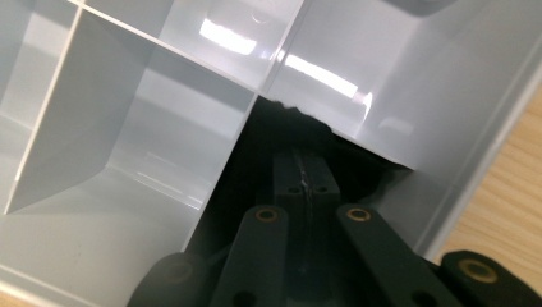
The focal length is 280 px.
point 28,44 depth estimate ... 140 millimetres
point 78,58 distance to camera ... 94 millimetres
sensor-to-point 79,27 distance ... 88 millimetres
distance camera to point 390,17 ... 136 millimetres
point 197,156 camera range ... 148 millimetres
